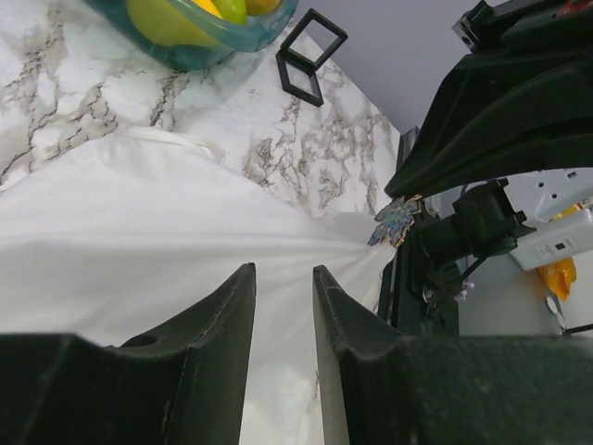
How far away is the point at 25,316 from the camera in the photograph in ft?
0.655

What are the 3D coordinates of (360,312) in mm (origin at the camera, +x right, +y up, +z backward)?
(16, -22, -94)

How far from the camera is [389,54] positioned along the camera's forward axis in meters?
0.651

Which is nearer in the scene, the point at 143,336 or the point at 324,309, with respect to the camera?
the point at 143,336

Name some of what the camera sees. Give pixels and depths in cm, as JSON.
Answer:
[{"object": "brooch", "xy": [396, 221], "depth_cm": 20.0}]

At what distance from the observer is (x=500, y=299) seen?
0.661 metres

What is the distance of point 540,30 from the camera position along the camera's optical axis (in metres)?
0.131

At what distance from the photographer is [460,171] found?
0.184 m

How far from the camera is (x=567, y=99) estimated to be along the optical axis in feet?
0.415

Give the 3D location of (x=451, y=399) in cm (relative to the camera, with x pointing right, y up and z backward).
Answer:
(1.3, -1.5, -3.0)

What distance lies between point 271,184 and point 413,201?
210 millimetres

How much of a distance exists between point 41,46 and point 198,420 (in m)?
0.333

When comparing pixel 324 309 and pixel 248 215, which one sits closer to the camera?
pixel 324 309

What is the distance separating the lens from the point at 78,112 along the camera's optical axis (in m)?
0.278

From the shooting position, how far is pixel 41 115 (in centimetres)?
25.9

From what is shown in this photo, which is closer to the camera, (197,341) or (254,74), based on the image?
(197,341)

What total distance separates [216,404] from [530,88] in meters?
0.148

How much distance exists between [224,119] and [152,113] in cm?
8.2
